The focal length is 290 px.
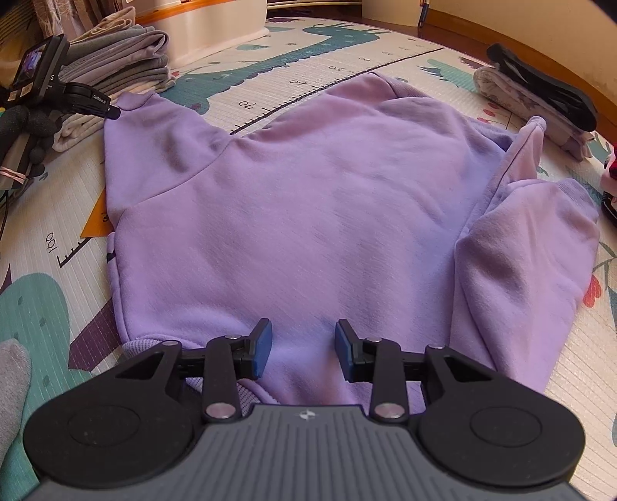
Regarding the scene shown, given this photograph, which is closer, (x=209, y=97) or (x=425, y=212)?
(x=425, y=212)

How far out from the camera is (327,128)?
0.284m

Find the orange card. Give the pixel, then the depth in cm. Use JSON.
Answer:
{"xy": [98, 222], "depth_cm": 23.4}

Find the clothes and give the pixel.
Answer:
(540, 96)

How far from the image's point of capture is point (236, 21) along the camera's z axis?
53.1 centimetres

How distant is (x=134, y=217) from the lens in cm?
20.9

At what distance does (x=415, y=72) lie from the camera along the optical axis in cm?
43.6

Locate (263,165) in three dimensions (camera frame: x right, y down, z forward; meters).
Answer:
(-0.037, -0.084, 0.245)

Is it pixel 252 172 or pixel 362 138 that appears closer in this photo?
pixel 252 172

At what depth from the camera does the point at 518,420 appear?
0.043m

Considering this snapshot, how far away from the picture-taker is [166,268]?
0.188 metres

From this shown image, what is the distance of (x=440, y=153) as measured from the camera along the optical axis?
0.807ft

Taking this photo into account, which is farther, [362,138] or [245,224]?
[362,138]

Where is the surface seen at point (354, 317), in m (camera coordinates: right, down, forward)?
(0.030, 0.034, 0.168)

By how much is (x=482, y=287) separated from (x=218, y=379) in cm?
14.6

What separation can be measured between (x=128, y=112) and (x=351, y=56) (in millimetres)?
441

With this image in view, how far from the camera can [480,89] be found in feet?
1.263

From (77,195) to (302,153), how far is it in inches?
10.91

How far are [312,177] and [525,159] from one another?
0.212 meters
